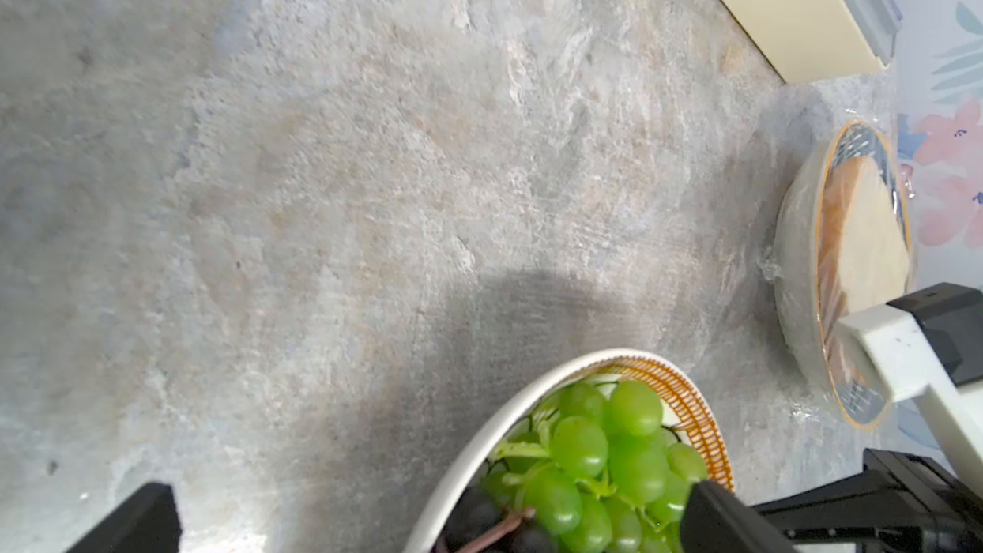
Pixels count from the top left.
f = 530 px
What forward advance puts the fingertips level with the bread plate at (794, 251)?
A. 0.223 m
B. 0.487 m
A. 0.223 m
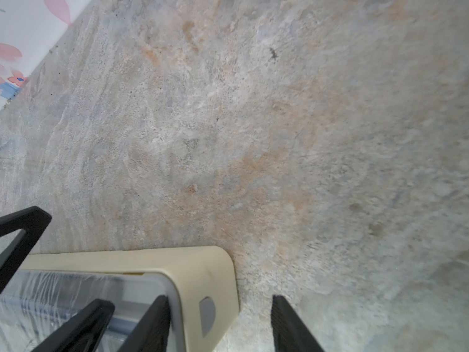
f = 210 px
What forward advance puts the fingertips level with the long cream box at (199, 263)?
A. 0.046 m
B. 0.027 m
B. 0.027 m
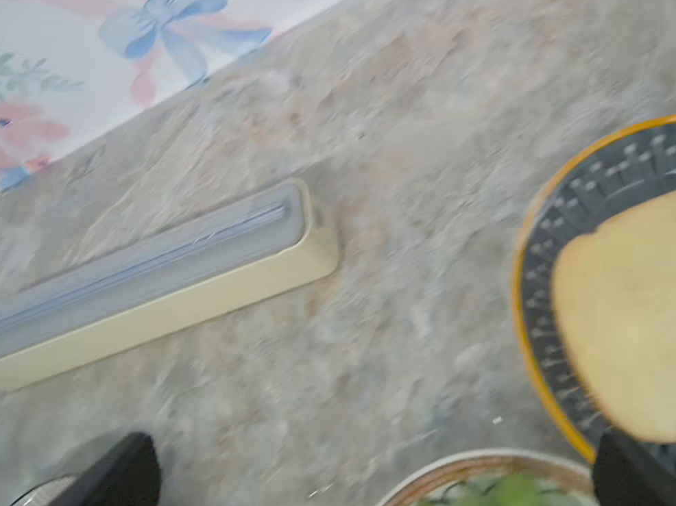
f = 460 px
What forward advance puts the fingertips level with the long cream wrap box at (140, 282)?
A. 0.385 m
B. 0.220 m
B. 0.220 m
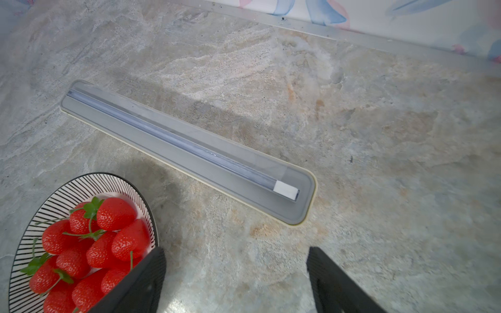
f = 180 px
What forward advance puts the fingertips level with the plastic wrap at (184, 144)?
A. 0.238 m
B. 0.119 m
B. 0.119 m
